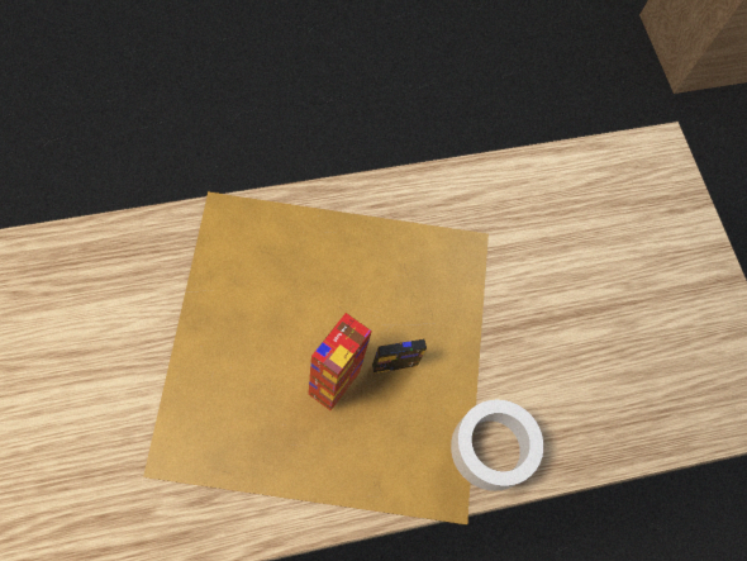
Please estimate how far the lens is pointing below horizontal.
Roughly 66 degrees.
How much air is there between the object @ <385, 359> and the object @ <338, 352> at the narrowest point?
Roughly 1.9 centimetres.
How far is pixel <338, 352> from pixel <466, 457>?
Roughly 23.3 centimetres.
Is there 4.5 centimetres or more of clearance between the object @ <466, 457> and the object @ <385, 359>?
Yes.
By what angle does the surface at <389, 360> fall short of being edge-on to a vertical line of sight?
Roughly 1 degree.
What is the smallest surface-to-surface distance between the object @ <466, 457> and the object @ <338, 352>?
Roughly 14.9 centimetres.
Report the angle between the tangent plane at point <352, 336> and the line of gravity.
Roughly 90 degrees.
